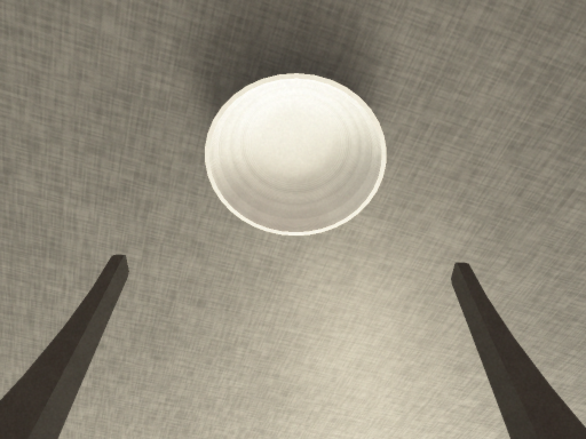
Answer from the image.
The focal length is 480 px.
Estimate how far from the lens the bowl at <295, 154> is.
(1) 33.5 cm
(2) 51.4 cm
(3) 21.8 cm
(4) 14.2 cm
1
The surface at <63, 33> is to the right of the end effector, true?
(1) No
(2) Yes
1
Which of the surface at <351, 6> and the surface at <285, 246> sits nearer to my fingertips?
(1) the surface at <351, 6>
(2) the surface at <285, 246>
1
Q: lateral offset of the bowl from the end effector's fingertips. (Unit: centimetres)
0.1 cm to the right
